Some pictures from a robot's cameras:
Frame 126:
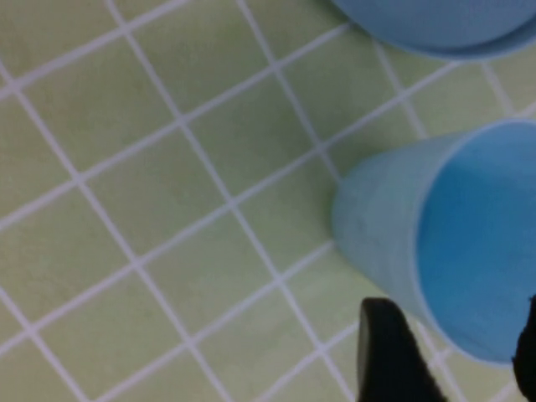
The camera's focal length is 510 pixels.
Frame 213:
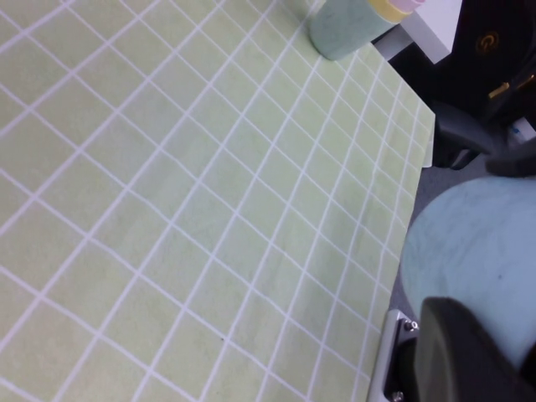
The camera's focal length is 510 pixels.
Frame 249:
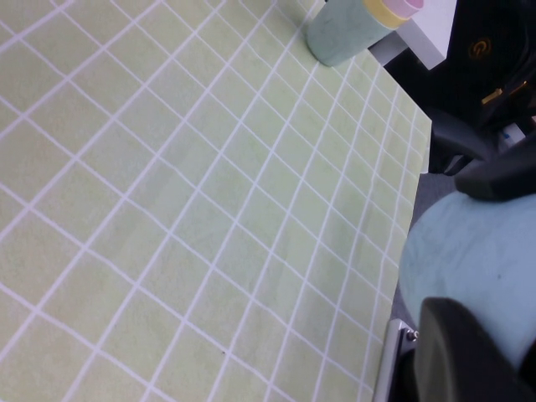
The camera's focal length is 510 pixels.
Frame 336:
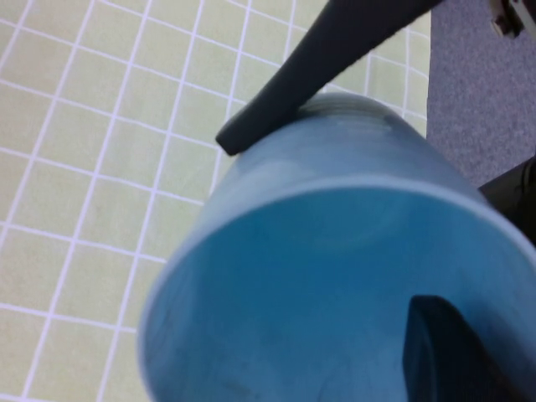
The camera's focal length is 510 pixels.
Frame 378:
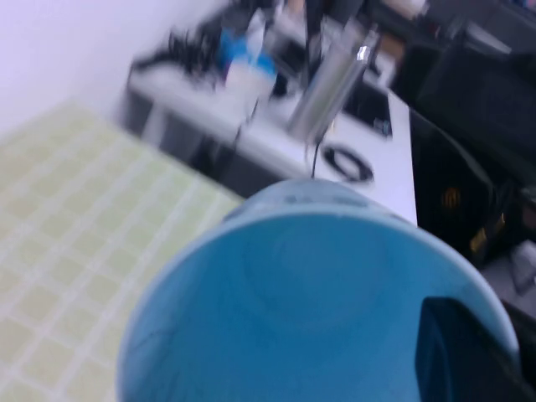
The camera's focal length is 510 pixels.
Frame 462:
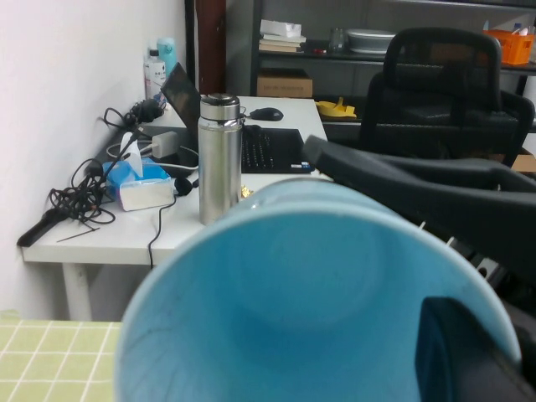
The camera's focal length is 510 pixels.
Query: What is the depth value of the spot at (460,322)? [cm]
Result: 9.8
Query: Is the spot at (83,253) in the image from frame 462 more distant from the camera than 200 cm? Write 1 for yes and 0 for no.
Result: 0
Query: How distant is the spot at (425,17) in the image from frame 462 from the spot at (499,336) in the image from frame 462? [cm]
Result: 247.1
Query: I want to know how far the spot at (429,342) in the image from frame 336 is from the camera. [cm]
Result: 9.7
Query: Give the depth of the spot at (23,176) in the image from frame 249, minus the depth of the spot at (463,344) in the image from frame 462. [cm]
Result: 19.7
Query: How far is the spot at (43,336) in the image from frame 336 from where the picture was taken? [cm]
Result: 26.8
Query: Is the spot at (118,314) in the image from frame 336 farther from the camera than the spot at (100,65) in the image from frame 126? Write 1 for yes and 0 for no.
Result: 1
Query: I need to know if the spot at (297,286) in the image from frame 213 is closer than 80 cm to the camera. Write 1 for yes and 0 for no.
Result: 1
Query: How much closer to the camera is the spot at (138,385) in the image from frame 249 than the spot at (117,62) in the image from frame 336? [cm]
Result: 5.1
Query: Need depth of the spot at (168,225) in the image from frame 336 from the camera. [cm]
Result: 31.2
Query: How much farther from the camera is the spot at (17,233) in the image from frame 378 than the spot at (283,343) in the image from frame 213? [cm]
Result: 15.8
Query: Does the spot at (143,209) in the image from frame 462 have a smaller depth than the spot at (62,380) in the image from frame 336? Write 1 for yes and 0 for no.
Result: 0
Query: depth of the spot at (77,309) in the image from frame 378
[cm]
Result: 49.6
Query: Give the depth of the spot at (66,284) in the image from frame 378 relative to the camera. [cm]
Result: 51.3
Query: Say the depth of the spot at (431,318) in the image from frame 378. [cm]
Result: 10.7
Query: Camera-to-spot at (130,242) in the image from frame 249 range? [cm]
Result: 31.2
